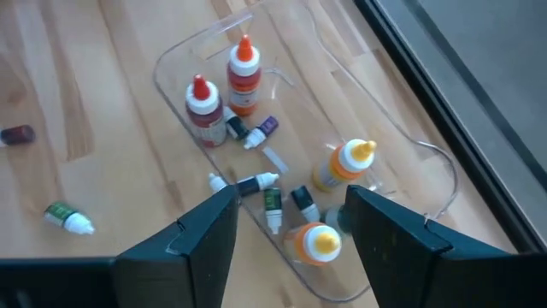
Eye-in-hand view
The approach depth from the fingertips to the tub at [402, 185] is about 21.4 cm.
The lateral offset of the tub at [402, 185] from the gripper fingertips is 15.0 cm to the right.
